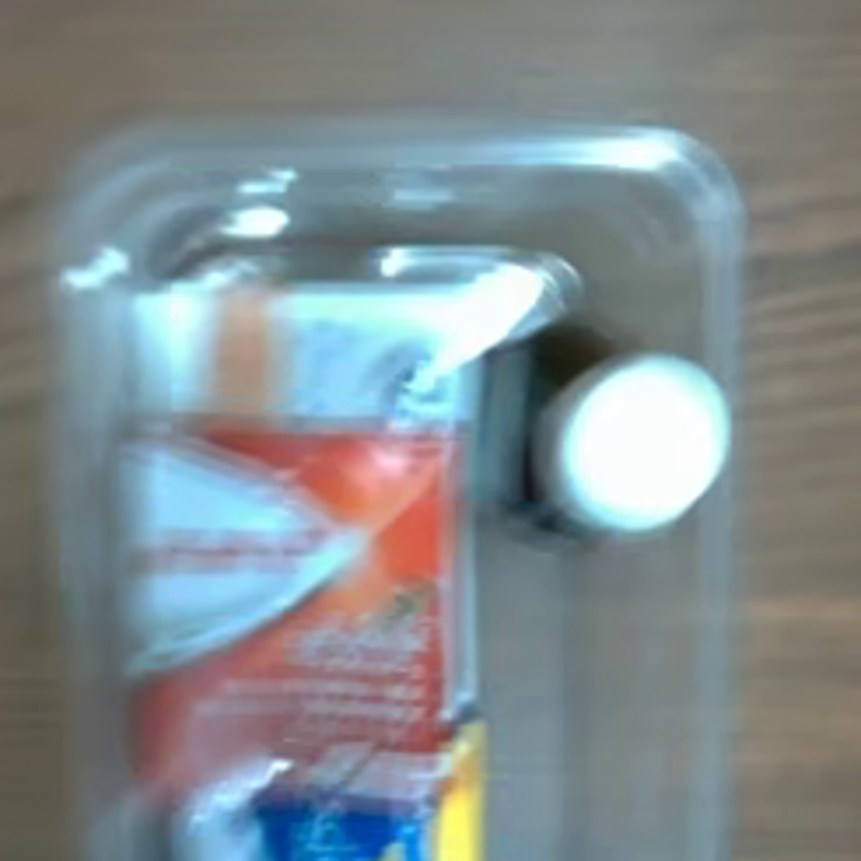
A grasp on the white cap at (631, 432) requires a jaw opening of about 4 centimetres.
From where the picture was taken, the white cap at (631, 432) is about 21 centimetres away.
